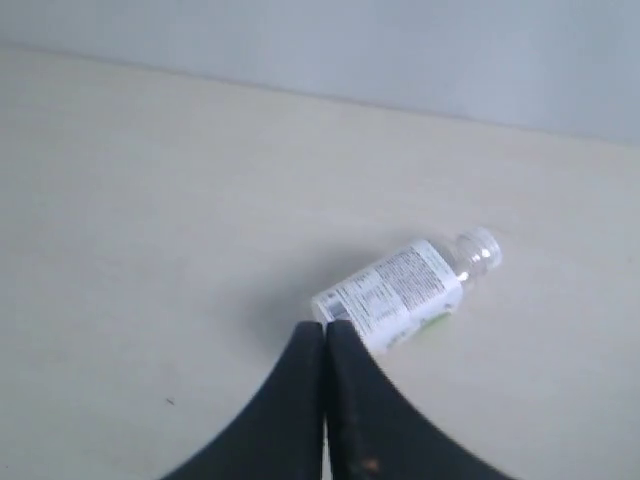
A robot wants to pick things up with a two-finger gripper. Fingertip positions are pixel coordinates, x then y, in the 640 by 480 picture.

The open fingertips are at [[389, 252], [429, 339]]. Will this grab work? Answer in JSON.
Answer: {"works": true}

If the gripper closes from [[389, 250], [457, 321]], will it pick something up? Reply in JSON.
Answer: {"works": true}

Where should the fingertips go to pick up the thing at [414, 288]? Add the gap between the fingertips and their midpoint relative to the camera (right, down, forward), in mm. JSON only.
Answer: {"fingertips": [[384, 254], [445, 328]], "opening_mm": 85, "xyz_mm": [83, 61, 434]}

